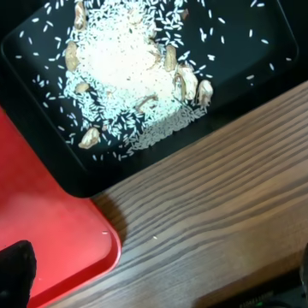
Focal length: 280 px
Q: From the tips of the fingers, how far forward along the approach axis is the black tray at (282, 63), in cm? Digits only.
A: 19.8
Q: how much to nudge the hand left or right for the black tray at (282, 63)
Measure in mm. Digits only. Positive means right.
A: +106
